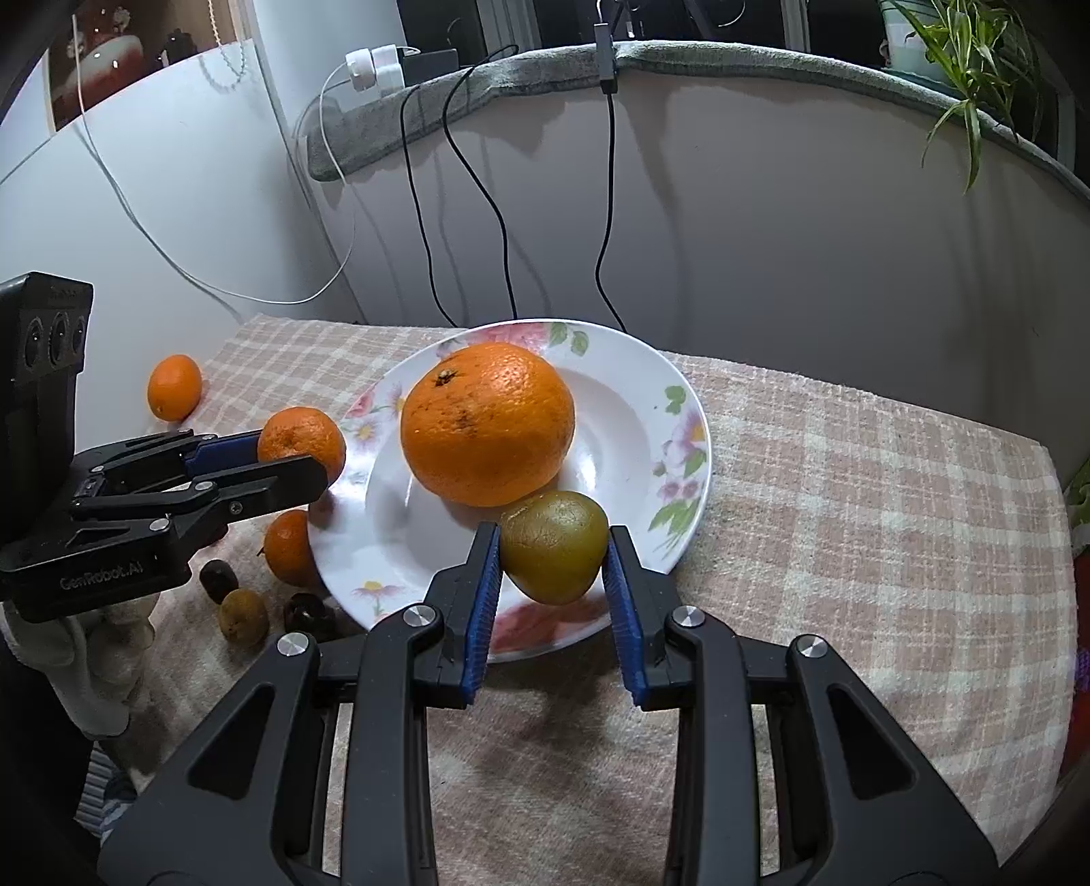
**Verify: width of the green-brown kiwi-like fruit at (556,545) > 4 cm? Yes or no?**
no

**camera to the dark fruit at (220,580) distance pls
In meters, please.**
It's roughly 0.164 m from the lens.

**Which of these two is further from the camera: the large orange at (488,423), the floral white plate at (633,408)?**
The floral white plate is further away.

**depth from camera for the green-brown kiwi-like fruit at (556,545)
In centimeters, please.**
Somewhere near 10.4 cm.

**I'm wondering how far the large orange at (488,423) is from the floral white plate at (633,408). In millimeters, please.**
That's roughly 75 mm.

